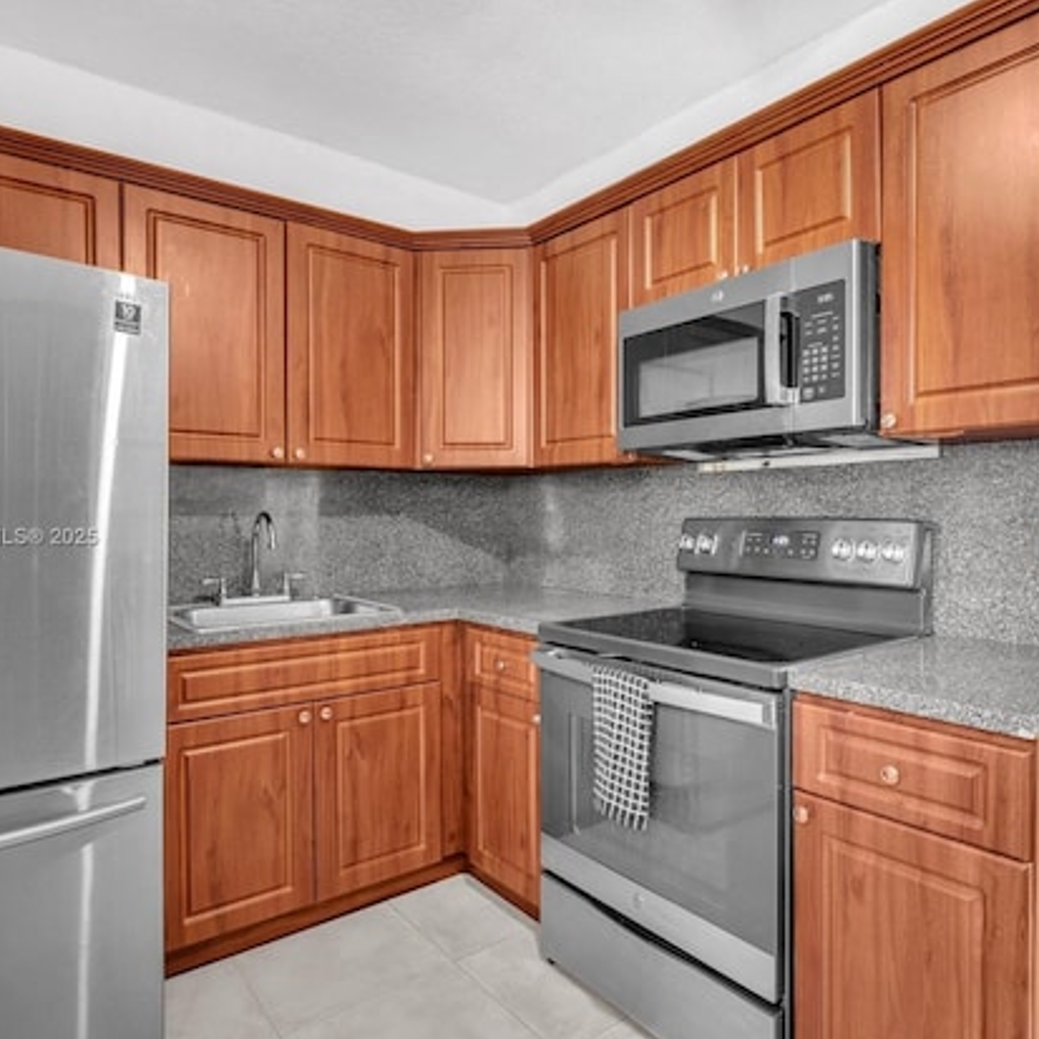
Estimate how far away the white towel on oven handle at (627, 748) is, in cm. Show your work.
Edge pixels: (623, 670), (623, 826)
True size ≈ 36.0 cm
Size in pixels = 826 − 670 = 156 px
Focal length ≈ 800 px
Depth = focal length × true size ÷ size in pixels = 800 × 36.0 ÷ 156 = 184.6 cm
